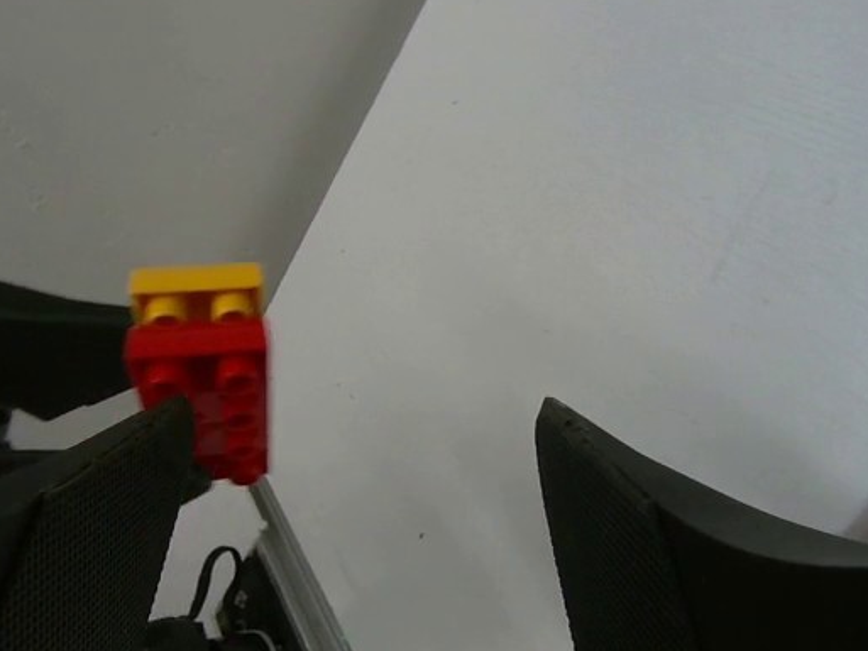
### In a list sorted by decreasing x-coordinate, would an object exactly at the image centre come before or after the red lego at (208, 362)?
before

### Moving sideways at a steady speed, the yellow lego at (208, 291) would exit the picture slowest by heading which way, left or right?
right

